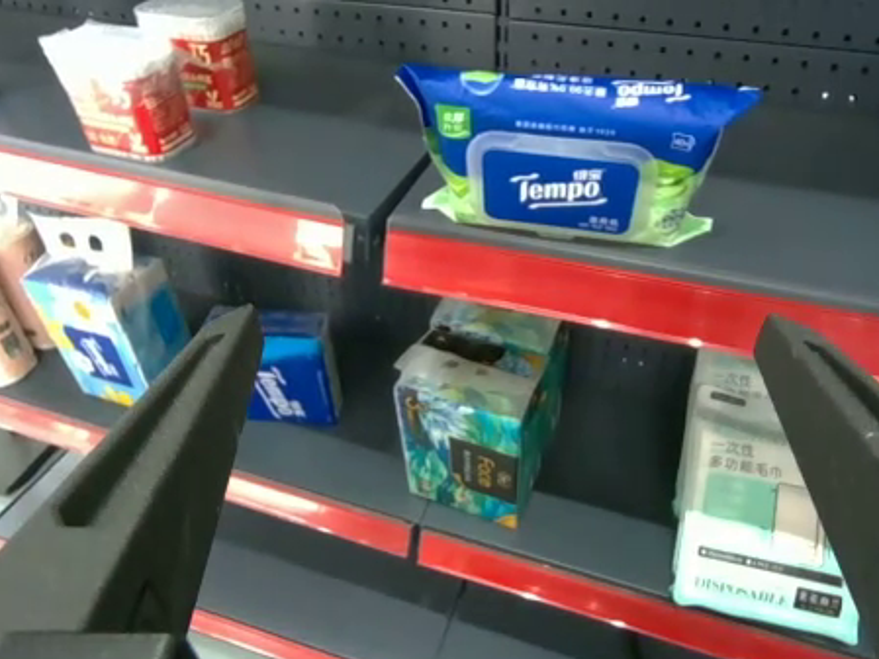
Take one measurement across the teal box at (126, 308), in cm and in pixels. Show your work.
Actual size ≈ 15.0 cm
Edge pixels: (59, 346), (168, 285)
Size in pixels = √((168 − 59)² + (346 − 285)²) = 125 px
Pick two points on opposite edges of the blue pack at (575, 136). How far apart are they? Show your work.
Actual size ≈ 9.3 cm
Edge pixels: (570, 236), (579, 77)
Size in pixels = √((579 − 570)² + (236 − 77)²) = 159 px
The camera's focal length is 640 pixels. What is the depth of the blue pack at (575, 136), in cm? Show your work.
Distance from the camera = focal length × actual size / size in pixels = 640 × 9.3 / 159 = 37.4 cm
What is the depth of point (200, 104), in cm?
54.5
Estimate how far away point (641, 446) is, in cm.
76.1
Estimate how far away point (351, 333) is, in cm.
89.5
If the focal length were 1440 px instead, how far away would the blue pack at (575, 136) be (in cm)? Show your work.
Distance from the camera = focal length × actual size / size in pixels = 1440 × 9.3 / 159 = 84.2 cm
